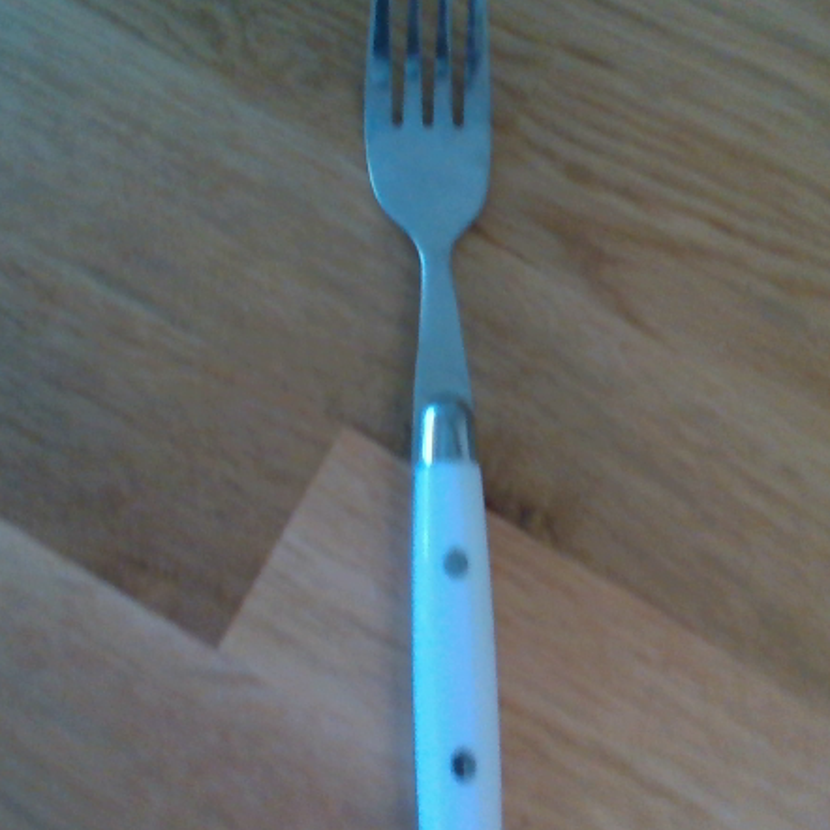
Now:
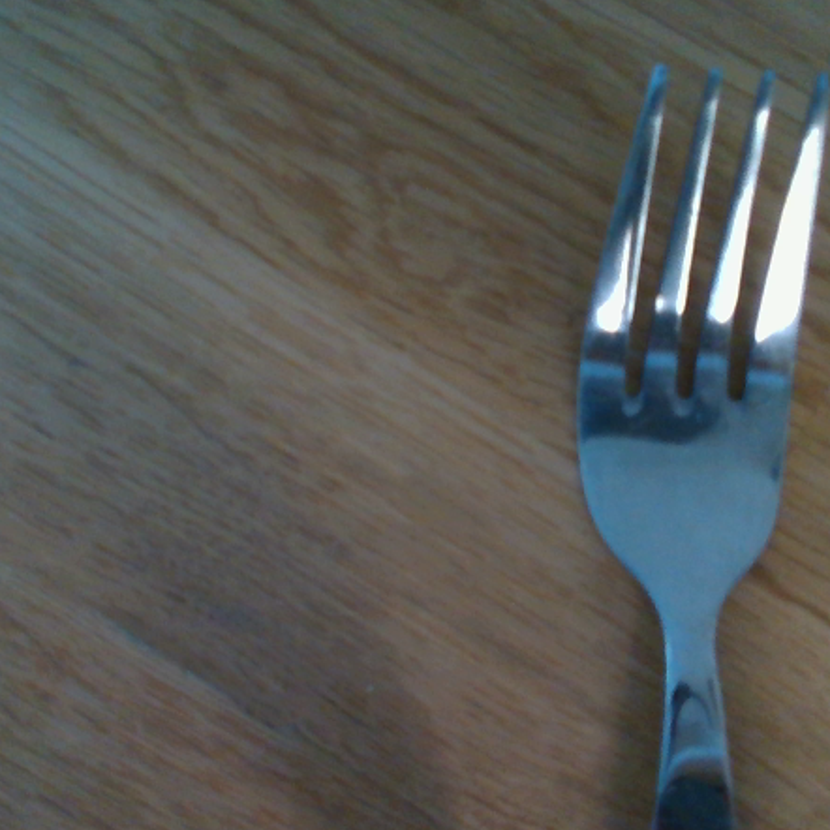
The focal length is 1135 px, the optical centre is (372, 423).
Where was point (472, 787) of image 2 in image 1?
[310, 362]
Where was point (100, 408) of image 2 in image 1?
[73, 146]
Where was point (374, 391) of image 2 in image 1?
[243, 133]
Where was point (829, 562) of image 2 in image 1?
[522, 224]
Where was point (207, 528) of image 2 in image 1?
[142, 216]
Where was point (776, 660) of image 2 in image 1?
[493, 281]
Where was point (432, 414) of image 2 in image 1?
[279, 145]
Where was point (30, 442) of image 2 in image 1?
[30, 167]
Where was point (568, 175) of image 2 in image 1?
[357, 5]
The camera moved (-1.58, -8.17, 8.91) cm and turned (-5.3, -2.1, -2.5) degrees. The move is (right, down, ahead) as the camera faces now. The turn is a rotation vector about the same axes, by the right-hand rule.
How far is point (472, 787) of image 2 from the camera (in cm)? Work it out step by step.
Match in image 1: (310, 362)
Lens distortion: small
With the camera's turn undone = (310, 362) rotated by (5.3, 2.1, 2.5) degrees = (356, 254)
Parallax in y = 254 - 787 = -533 px
Pixels from centre = 254 - 423 = -169 px
Depth = (focal length × move down - pixels from centre × move ahead) / parallax = (1135 × (-8.17) - (-169) × 8.91) / (-533) = (-9272.95 - (-1505.79)) / (-533) = -7767.16 / (-533) = 14.6 cm
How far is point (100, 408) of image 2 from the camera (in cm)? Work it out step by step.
Match in image 1: (73, 146)
Lens distortion: small
With the camera's turn undone = (73, 146) rotated by (5.3, 2.1, 2.5) degrees = (124, 23)
Parallax in y = 23 - 408 = -385 px
Pixels from centre = 23 - 423 = -400 px
Depth = (focal length × move down - pixels from centre × move ahead) / parallax = (1135 × (-8.17) - (-400) × 8.91) / (-385) = (-9272.95 - (-3564)) / (-385) = -5708.95 / (-385) = 14.8 cm
